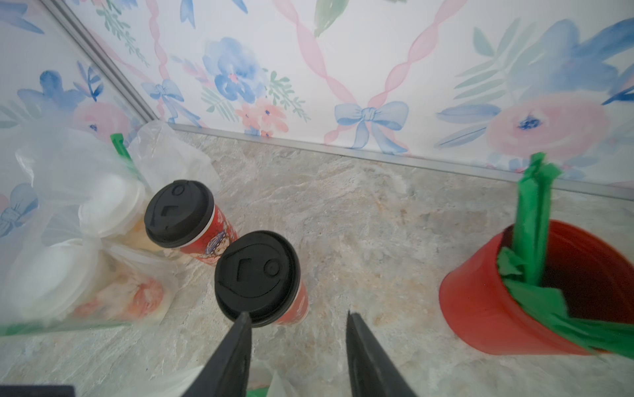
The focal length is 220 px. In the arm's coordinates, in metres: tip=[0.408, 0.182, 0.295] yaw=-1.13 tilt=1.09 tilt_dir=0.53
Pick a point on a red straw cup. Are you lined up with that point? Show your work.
Red straw cup: pixel (489, 312)
Spot straight below the gripper: (337, 356)
Error right in the picture ≈ 0.161 m
Error up in the picture ≈ 0.030 m
Picture right, in the arm's axes = (cos(yaw), sin(yaw)) = (cos(-1.13), sin(-1.13)) = (0.427, -0.904)
Picture up, in the arm's axes = (-sin(yaw), cos(yaw)) = (0.904, 0.427)
Move = error right × picture right + error up × picture up = 0.161 × (0.427, -0.904) + 0.030 × (0.904, 0.427) = (0.096, -0.133) m
Goal = tip + move = (0.408, 0.182) + (0.096, -0.133) = (0.504, 0.049) m
Distance to move = √(0.096² + (-0.133)²) = 0.164 m
Lined up (within 0.02 m)? 0.164 ≥ 0.02, so no
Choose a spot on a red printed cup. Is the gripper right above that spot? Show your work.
Red printed cup: pixel (188, 224)
Spot straight below the gripper: (337, 356)
Error right in the picture ≈ -0.158 m
Error up in the picture ≈ 0.117 m
Picture right, in the arm's axes = (cos(yaw), sin(yaw)) = (cos(-1.13), sin(-1.13)) = (0.427, -0.904)
Picture up, in the arm's axes = (-sin(yaw), cos(yaw)) = (0.904, 0.427)
Move = error right × picture right + error up × picture up = -0.158 × (0.427, -0.904) + 0.117 × (0.904, 0.427) = (0.038, 0.193) m
Goal = tip + move = (0.408, 0.182) + (0.038, 0.193) = (0.446, 0.375) m
Distance to move = √(0.038² + 0.193²) = 0.197 m
Lined up (within 0.02 m)? 0.197 ≥ 0.02, so no
